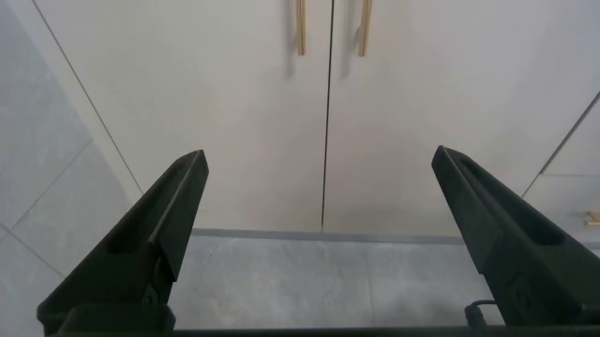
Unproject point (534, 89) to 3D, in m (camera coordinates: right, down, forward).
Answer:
(0.334, -0.117, 0.422)

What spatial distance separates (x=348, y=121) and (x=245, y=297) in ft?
1.464

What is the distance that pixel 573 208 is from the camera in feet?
1.965

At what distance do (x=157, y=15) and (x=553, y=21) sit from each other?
0.511m

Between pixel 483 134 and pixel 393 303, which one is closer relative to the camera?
pixel 483 134

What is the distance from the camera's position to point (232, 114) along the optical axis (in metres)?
0.529

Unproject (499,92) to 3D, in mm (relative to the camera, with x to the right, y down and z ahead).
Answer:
(288, -114, 430)

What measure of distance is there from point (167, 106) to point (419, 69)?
412mm

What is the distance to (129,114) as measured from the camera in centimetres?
55.2

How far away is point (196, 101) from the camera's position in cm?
51.8

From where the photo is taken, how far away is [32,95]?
1.581ft

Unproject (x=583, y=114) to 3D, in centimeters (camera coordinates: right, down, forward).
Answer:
(42.7, -8.6, 44.7)

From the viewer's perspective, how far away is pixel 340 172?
59.2 cm

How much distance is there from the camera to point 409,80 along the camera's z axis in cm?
43.9

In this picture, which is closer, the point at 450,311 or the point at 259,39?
the point at 259,39

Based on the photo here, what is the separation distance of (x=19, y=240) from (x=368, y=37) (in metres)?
0.613

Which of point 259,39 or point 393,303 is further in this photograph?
point 393,303

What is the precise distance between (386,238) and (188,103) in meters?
0.543

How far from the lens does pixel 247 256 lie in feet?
2.386

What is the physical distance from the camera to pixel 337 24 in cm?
40.2

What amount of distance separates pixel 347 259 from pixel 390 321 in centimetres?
15.7
